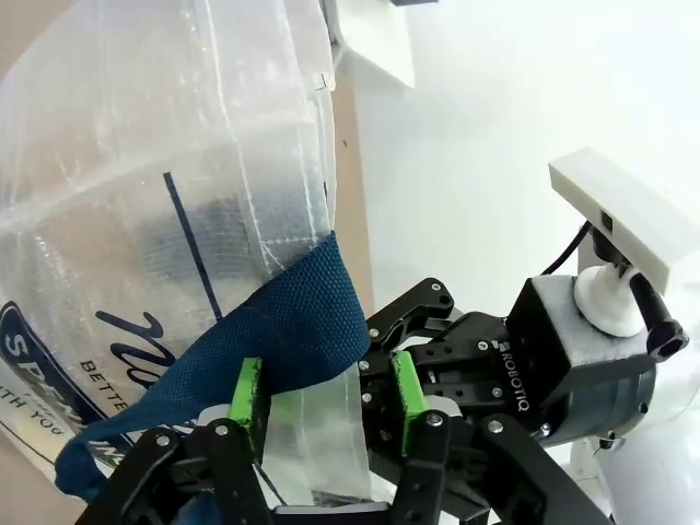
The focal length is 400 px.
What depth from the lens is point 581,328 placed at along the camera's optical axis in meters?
0.136

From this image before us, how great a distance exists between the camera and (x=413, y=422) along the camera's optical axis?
0.357ft

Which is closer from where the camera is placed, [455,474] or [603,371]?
[455,474]

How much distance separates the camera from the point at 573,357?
0.127m

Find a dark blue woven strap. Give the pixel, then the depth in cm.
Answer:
[296,329], 13.2 cm

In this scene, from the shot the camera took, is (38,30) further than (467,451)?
Yes

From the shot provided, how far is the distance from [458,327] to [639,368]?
0.088m

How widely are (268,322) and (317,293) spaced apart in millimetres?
21

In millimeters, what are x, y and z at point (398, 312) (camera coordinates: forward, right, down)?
(195, 28, 20)

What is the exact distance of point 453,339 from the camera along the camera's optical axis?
0.176 metres

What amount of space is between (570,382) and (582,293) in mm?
38

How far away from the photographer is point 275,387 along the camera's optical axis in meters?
0.141

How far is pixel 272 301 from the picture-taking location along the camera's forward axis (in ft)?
0.432

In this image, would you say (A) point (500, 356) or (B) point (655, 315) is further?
(A) point (500, 356)

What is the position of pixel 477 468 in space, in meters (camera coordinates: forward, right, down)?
(0.097, 0.038, 0.055)

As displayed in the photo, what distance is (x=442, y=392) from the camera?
0.155 metres

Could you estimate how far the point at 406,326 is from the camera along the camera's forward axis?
195 mm

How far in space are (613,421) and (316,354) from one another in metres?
0.141
